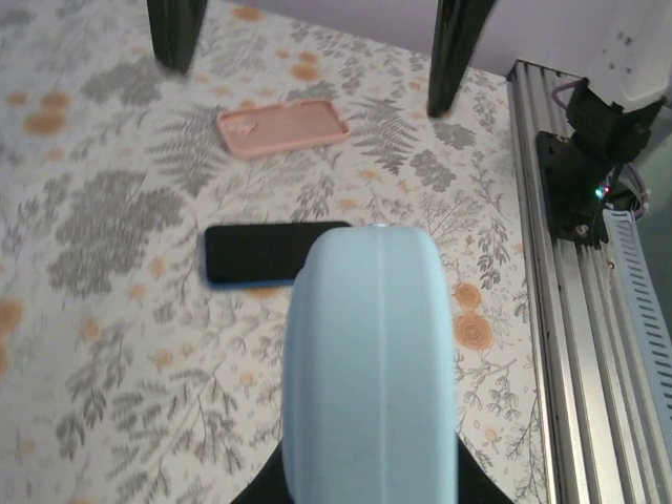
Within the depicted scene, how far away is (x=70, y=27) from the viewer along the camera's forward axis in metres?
0.62

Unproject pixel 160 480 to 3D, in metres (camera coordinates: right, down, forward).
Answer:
(-0.119, 0.154, 0.312)

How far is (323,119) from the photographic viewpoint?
0.58m

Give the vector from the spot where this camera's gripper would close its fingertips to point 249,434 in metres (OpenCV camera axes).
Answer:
(-0.071, 0.100, 0.243)

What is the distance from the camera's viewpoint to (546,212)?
1.765 ft

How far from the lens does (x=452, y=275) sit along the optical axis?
46.0 cm

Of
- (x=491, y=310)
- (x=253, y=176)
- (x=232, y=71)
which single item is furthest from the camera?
(x=232, y=71)

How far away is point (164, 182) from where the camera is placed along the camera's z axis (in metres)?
0.48

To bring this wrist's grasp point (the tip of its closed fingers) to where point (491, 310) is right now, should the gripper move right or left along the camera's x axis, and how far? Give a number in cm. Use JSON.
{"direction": "right", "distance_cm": 14.7}

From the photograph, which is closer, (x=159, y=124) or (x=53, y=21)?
(x=159, y=124)

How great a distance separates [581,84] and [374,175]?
0.25 meters

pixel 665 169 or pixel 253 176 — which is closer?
pixel 253 176

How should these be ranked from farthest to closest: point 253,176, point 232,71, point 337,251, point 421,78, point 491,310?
1. point 421,78
2. point 232,71
3. point 253,176
4. point 491,310
5. point 337,251

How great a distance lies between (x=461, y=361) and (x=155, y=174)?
35.7 centimetres

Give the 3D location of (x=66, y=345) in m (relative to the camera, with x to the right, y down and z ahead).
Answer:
(-0.207, 0.072, 0.359)

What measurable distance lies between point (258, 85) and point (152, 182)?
0.22 m

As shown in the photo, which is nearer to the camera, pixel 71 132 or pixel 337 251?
pixel 337 251

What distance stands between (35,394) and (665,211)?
0.71 meters

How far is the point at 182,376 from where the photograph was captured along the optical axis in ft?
1.17

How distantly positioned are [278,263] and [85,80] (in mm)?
353

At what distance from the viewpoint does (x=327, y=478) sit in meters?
0.06

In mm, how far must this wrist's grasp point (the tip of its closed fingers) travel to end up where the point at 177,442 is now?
281

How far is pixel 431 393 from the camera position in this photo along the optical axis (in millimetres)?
61

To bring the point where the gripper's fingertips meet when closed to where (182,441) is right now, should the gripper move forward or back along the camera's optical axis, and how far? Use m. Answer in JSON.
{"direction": "forward", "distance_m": 0.234}

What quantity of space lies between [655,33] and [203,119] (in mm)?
470

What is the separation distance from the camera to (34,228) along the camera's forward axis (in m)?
0.42

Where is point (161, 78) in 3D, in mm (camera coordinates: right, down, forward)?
(-220, -219, 583)
